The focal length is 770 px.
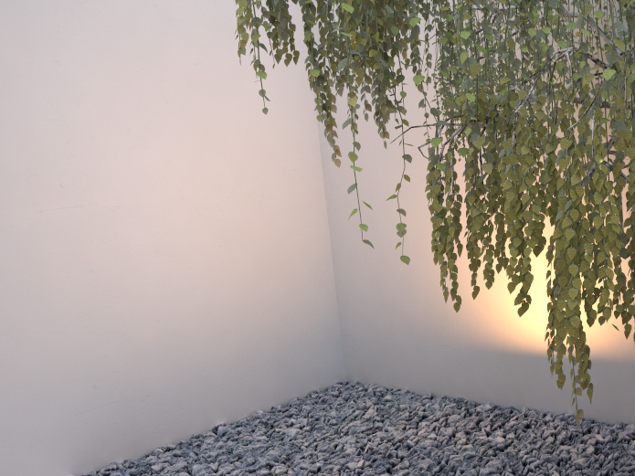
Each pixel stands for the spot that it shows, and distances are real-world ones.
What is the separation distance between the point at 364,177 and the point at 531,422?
5.35 ft

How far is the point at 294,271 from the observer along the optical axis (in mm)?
4452

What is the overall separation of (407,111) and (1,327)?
194cm

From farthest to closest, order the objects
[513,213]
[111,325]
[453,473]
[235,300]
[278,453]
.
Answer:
[235,300]
[111,325]
[278,453]
[453,473]
[513,213]

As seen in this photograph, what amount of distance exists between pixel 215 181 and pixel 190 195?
0.48ft

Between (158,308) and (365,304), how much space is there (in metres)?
1.05

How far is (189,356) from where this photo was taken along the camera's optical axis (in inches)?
161

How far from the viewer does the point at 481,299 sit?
3.76 metres

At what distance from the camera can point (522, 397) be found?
3629 millimetres

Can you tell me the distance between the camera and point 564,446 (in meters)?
3.03

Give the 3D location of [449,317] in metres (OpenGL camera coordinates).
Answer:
(0.65, -0.40, -3.95)

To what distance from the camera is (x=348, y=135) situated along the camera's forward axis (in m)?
4.36

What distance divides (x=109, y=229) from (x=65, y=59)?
73 cm

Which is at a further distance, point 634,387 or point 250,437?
point 250,437

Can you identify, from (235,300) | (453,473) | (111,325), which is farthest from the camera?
(235,300)

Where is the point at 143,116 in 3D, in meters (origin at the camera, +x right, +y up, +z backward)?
(-0.75, 0.54, -3.97)

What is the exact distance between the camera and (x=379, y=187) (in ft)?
13.9

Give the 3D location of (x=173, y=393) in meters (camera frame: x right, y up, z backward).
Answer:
(-0.64, -0.74, -4.04)

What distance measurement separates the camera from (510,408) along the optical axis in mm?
3662

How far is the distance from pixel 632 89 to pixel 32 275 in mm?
2860

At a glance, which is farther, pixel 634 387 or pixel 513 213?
pixel 634 387

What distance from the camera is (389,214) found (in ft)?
13.7

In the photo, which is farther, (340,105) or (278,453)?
(340,105)
